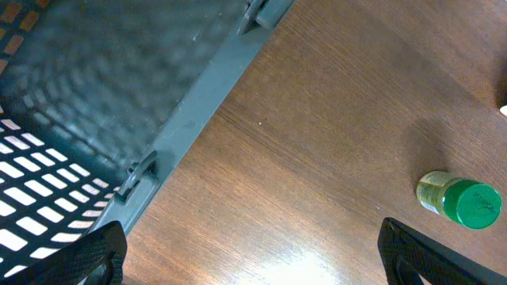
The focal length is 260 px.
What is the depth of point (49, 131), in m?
0.356
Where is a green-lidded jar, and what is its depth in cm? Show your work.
Pixel: (460, 198)
Edge pixels: (452, 220), (465, 178)
Apparent span = √((465 - 452)² + (220 - 178)²) = 44 px
Physical span ≈ 6.2 cm
Distance from the camera = focal length · physical span / apparent span = 260 · 6.2 / 44 = 36.6 cm
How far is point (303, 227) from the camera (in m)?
0.428
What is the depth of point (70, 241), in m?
0.241
